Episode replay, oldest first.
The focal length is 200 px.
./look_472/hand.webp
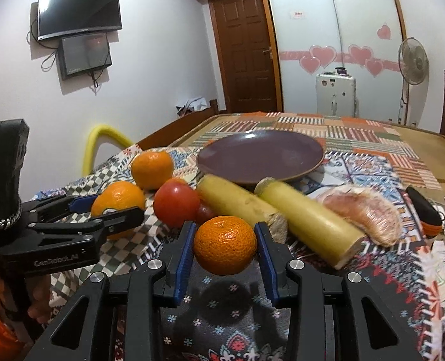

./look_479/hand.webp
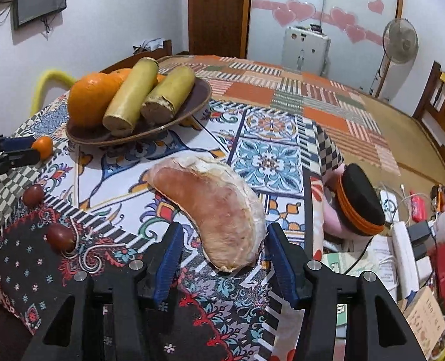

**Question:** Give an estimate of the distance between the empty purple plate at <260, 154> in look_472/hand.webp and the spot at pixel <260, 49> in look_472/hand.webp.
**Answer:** about 263.1 centimetres

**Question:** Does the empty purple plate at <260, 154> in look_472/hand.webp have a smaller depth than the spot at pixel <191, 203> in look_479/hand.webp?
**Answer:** no

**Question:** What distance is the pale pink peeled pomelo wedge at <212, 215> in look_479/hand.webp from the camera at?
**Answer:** about 12.3 centimetres

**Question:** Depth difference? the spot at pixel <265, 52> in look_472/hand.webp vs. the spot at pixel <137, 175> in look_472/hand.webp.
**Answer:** about 195.1 centimetres

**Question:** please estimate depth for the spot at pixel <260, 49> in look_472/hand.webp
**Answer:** about 222.3 centimetres

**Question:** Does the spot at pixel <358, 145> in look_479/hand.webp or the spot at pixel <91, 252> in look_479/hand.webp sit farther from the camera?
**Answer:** the spot at pixel <358, 145> in look_479/hand.webp

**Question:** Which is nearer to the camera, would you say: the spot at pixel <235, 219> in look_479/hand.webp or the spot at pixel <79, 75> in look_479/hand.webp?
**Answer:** the spot at pixel <235, 219> in look_479/hand.webp

